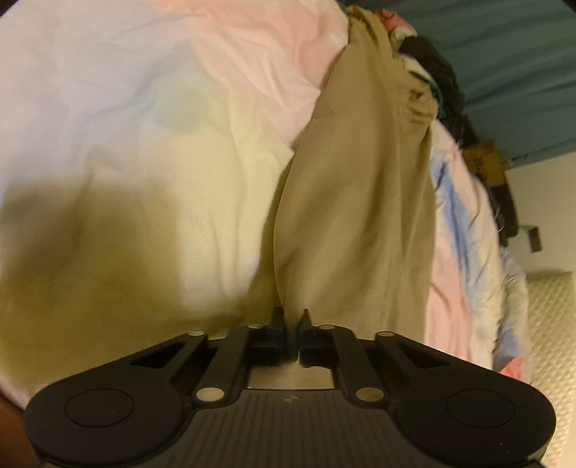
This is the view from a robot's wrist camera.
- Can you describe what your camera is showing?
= A black two-fingered gripper is at the end of a long tan piece of cloth laid over a pastel-coloured bedspread, with more dark and coloured items at the far end.
- Is the long tan garment @ (x=362, y=185) nearer than 9 centimetres to the camera or not? Answer yes or no.
= no
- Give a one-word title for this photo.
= Laundry
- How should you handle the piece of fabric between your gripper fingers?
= Pinch it firmly and lift it slowly so that the soft cloth doesn't snag or bunch up.
